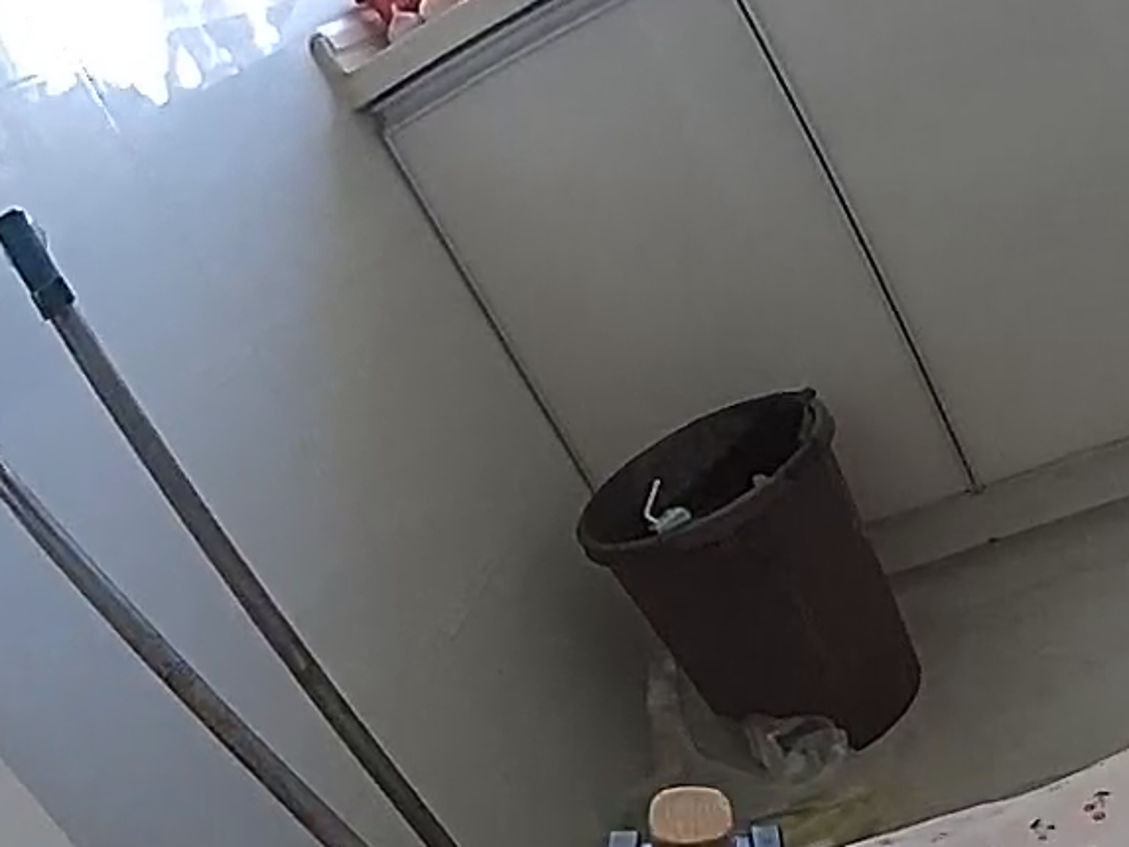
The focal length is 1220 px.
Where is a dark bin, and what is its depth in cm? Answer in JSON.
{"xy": [769, 591], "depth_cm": 106.1}
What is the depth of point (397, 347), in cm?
112.0
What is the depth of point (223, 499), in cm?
86.3
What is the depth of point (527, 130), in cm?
115.2
